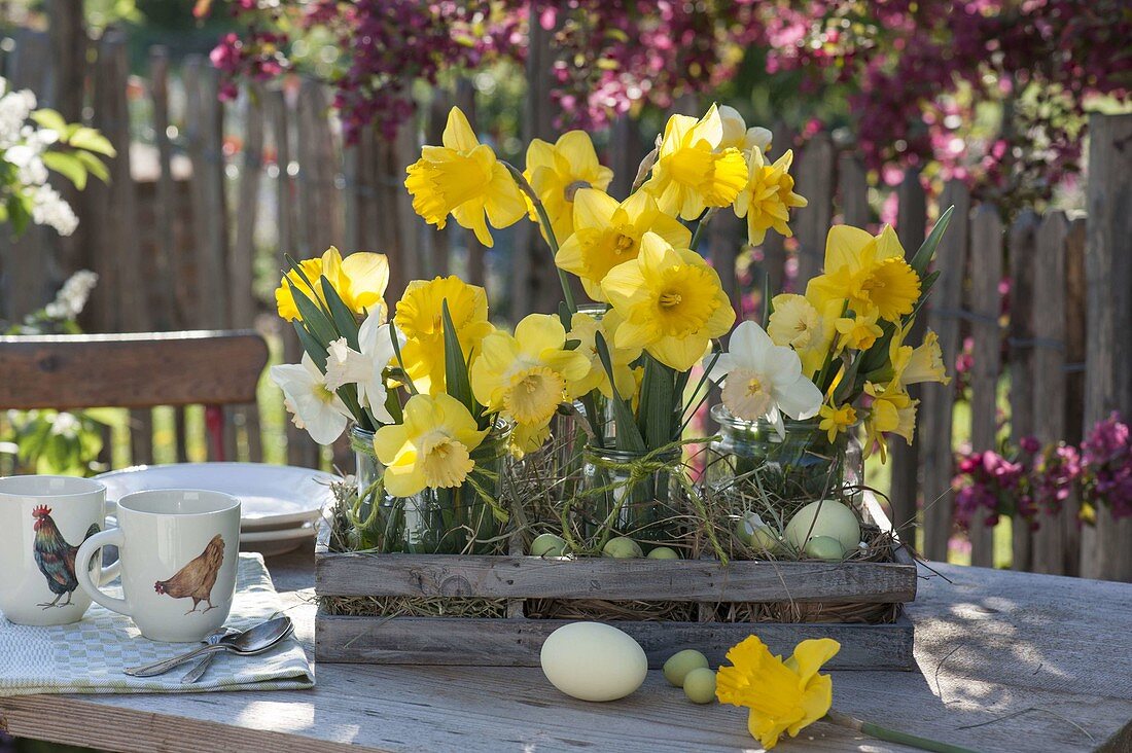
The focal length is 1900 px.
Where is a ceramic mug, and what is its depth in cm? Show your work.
Position in the image: (172, 562)
Edge pixels: (154, 640), (189, 490)
Span in the image = √((189 − 154)² + (640 − 490)²) = 154 px
Actual span ≈ 10.2 cm
Depth = focal length × actual span ÷ span in the image = 1900 × 10.2 ÷ 154 = 125.8 cm
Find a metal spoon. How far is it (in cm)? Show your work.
Position in the image: (226, 642)
Edge pixels: (127, 674), (292, 626)
Span in the image = √((292 − 127)² + (674 − 626)²) = 172 px
Actual span ≈ 11.4 cm
Depth = focal length × actual span ÷ span in the image = 1900 × 11.4 ÷ 172 = 125.9 cm
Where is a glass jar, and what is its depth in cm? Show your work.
Position in the image: (781, 460)
Edge pixels: (708, 449), (861, 471)
Span in the image = √((861 − 708)² + (471 − 449)²) = 155 px
Actual span ≈ 10.8 cm
Depth = focal length × actual span ÷ span in the image = 1900 × 10.8 ÷ 155 = 132.4 cm
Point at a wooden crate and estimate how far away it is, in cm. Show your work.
Position in the image: (604, 585)
Edge pixels: (319, 608), (913, 599)
Span in the image = √((913 − 319)² + (608 − 599)²) = 594 px
Actual span ≈ 38.7 cm
Depth = focal length × actual span ÷ span in the image = 1900 × 38.7 ÷ 594 = 123.8 cm
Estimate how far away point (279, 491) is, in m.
1.558
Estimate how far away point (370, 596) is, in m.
1.246
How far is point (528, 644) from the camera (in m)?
1.249
